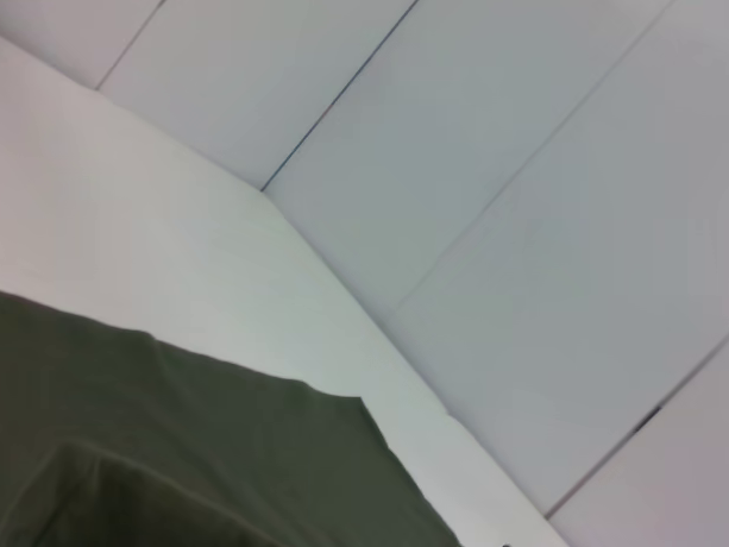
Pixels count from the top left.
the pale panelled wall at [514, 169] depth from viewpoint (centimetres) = 112
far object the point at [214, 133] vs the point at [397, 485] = point at [214, 133]
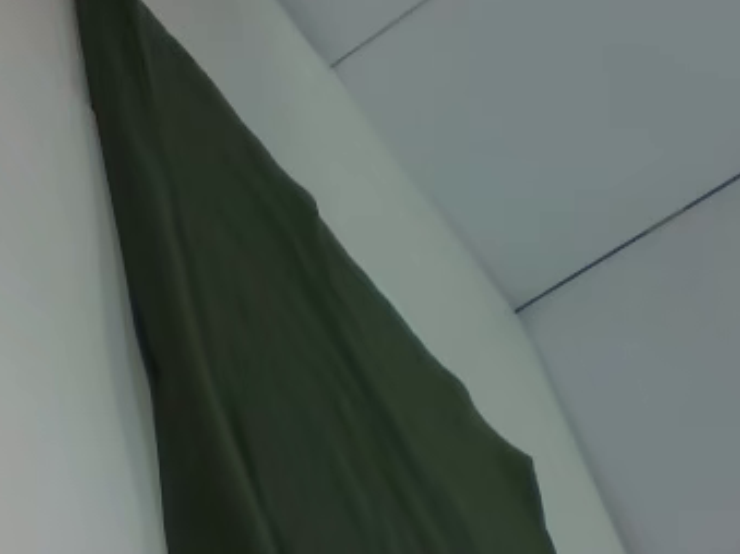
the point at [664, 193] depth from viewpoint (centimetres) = 141
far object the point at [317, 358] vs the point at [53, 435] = point at [317, 358]
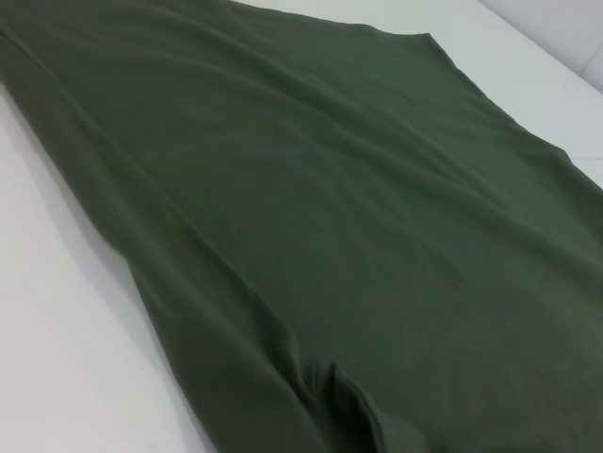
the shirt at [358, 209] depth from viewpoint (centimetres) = 37
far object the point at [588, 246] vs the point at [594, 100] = point at [594, 100]
